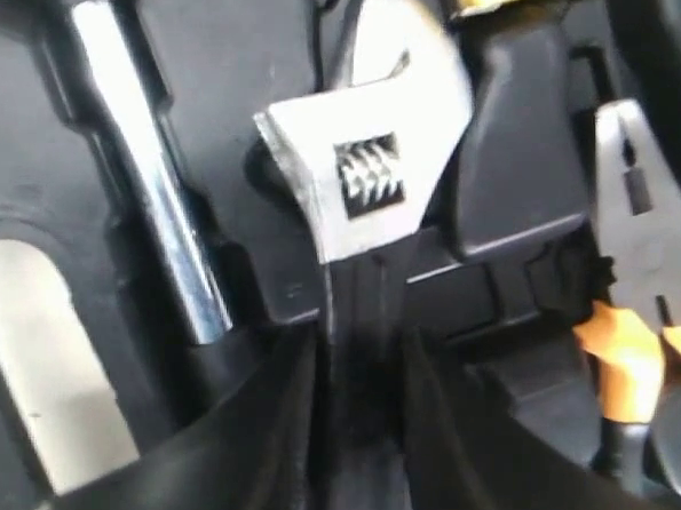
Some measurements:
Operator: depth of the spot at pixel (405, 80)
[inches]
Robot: roughly 4.3 inches
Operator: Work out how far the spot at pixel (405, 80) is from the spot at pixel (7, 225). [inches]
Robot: roughly 3.4 inches
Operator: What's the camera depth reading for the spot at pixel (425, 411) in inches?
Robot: roughly 3.3 inches
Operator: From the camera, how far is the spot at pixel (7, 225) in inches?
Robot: roughly 4.6 inches
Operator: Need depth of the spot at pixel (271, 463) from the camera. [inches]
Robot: roughly 2.7 inches
